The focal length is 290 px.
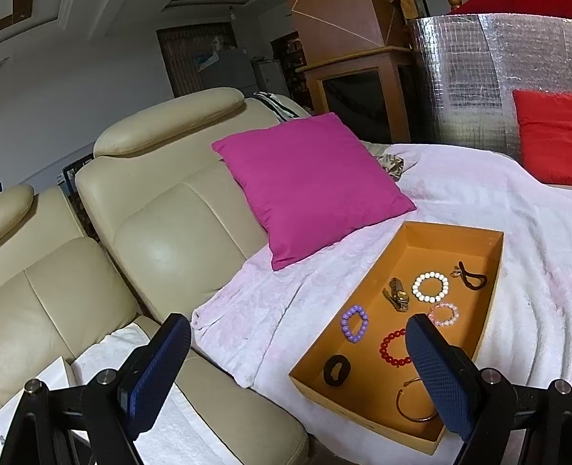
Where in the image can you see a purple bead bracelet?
(354, 324)

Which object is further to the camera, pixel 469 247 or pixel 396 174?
pixel 396 174

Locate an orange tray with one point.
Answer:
(496,265)

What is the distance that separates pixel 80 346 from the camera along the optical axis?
20.20 inches

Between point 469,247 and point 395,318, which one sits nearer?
point 395,318

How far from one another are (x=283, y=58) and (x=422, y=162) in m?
4.663

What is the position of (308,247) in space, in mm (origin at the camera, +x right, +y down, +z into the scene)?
(49, 32, 627)

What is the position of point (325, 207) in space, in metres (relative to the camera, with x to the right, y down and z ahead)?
(0.088, -0.055, 0.634)

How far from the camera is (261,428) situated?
34.7cm

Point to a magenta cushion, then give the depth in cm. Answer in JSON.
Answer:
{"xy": [310, 186], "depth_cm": 64.7}

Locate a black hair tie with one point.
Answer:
(336, 369)

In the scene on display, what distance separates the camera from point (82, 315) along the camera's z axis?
1.806ft

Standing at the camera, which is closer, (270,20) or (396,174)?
(396,174)

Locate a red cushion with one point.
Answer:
(564,139)

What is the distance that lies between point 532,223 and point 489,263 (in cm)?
21.2

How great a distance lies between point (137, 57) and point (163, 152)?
4.038 m

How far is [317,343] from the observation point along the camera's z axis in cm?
35.8

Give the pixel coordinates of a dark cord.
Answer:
(471, 275)

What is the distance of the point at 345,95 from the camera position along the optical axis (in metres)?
1.097

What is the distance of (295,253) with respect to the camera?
0.625 metres

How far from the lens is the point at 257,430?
34.1cm

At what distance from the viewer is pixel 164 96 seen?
3787 mm

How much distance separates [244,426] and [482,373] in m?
0.386
